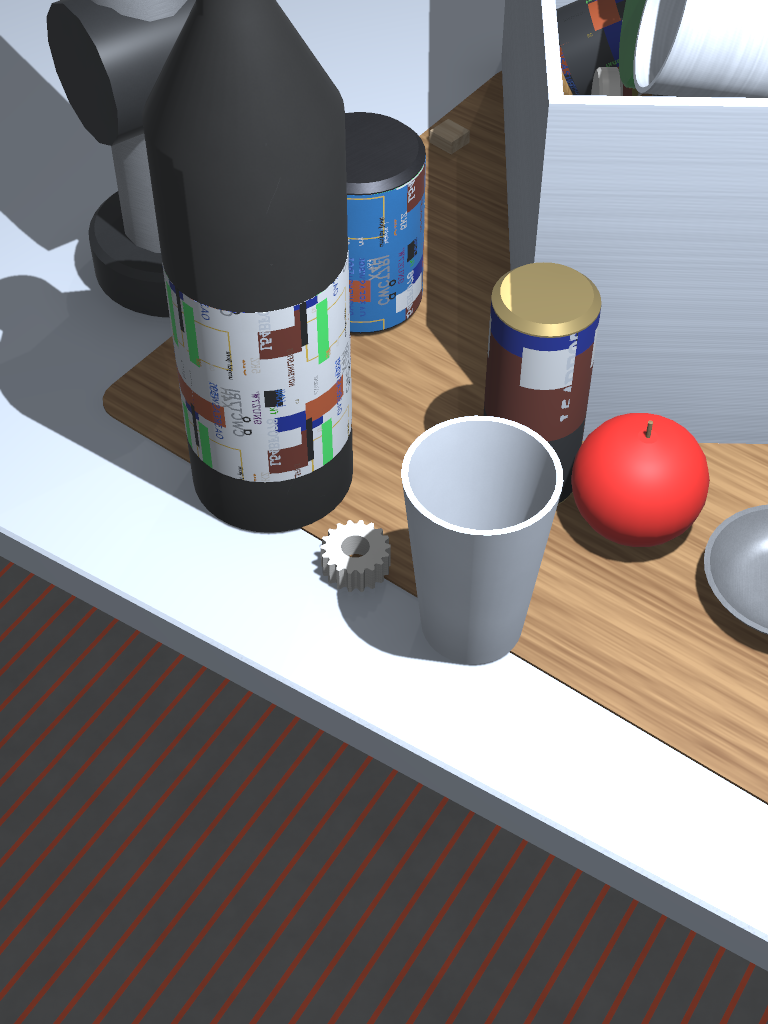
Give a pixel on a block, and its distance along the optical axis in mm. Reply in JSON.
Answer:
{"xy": [449, 136], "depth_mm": 1032}

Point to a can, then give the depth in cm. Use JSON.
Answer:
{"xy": [543, 355], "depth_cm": 74.1}

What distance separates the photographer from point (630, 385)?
0.83 meters

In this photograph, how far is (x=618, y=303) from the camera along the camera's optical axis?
2.588 feet

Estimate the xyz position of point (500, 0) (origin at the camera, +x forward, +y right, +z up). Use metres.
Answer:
(1.167, 0.088, 0.385)

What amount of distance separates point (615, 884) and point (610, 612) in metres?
0.14

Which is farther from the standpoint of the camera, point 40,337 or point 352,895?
point 352,895

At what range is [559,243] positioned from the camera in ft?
2.50

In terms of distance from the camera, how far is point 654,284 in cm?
77.9

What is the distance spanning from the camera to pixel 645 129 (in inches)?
27.92

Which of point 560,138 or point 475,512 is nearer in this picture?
point 560,138

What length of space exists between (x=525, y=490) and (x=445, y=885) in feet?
3.44

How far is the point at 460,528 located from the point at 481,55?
557 mm

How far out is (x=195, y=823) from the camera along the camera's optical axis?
174.9 centimetres

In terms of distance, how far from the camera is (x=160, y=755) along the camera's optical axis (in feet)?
5.93

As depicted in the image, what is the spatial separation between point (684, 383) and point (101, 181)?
1.393 feet

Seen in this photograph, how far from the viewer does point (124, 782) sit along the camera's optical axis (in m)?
1.78

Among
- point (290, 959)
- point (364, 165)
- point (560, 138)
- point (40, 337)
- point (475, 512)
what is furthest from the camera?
point (290, 959)

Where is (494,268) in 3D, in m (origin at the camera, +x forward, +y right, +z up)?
(0.962, 0.069, 0.151)
